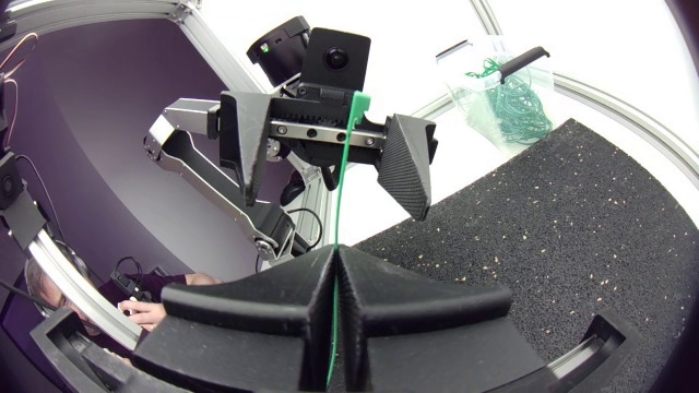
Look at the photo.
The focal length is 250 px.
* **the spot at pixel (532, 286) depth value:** 8.1 inches
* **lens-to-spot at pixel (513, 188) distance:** 12.7 inches
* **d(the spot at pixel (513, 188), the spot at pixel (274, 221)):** 16.6 inches
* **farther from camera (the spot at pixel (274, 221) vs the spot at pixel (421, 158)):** The spot at pixel (274, 221)
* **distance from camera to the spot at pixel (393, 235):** 16.9 inches
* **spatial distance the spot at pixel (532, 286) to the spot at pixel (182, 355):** 12.6 inches
